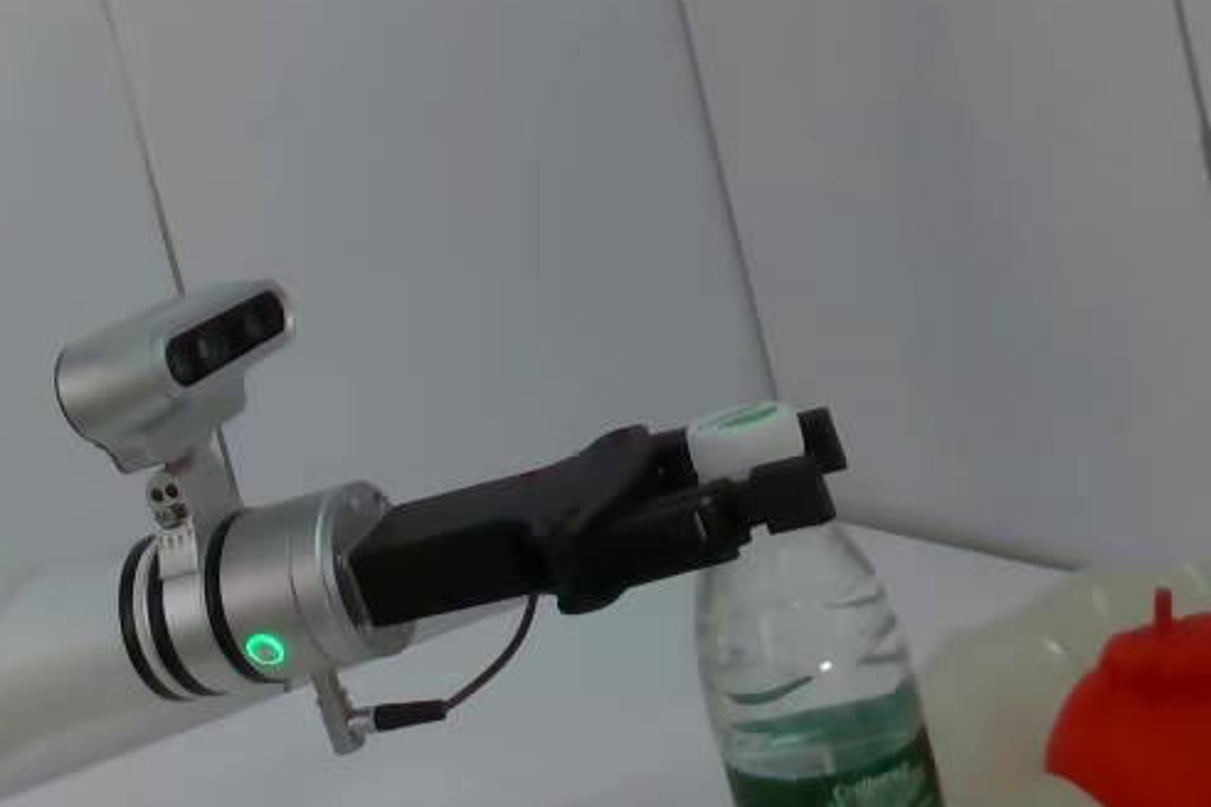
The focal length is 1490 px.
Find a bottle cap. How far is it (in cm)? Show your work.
Position in the image: (753, 433)
Edges: (690, 453), (800, 425)
Span in pixels = sqrt((800 - 690)^2 + (453 - 425)^2) = 114 px
Actual span ≈ 3.2 cm
Depth = focal length * actual span / span in pixels = 1490 * 3.2 / 114 = 41.8 cm
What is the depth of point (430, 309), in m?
0.908
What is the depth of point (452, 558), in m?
0.452
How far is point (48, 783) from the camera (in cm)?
81.4
